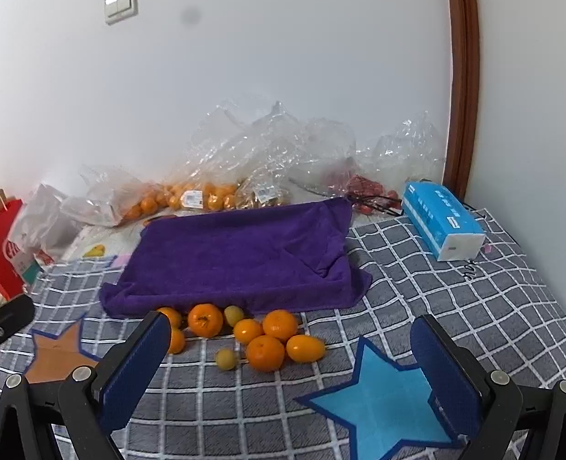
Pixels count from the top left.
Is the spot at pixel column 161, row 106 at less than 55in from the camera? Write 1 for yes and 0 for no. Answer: 1
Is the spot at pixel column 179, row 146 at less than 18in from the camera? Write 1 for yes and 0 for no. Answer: 0
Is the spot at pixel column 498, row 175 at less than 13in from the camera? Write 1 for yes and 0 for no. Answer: 0
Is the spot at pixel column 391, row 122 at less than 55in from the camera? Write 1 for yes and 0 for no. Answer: 1
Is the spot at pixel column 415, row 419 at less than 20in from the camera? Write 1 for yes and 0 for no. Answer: 1
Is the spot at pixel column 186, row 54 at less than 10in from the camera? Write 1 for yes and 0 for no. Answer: 0
